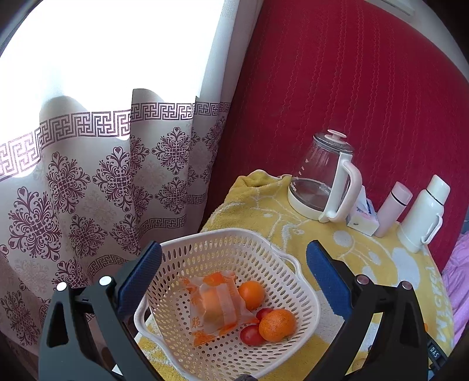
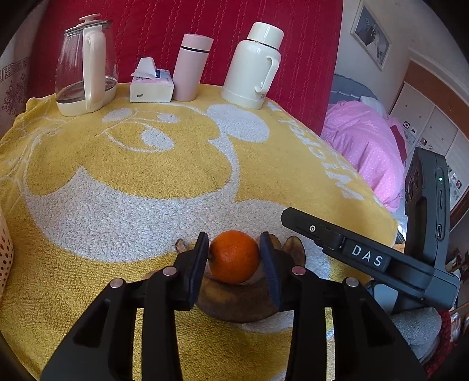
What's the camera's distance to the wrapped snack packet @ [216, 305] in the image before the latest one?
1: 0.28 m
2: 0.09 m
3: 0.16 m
3
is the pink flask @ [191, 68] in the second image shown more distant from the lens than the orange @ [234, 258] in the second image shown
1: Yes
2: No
1
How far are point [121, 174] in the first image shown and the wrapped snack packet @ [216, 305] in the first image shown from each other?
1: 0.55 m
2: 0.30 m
2
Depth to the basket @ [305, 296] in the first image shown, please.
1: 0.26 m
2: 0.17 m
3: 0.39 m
2
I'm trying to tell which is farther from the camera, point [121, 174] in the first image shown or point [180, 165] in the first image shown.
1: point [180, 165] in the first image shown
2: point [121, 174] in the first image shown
1
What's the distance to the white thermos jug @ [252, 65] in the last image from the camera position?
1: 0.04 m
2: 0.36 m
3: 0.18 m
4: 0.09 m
2
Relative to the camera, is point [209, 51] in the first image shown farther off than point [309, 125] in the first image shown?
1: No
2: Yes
1
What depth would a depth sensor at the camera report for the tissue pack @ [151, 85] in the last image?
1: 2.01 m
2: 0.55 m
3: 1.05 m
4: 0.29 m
4
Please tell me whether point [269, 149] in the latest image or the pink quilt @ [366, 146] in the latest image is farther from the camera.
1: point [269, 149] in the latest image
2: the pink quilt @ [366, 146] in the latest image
2
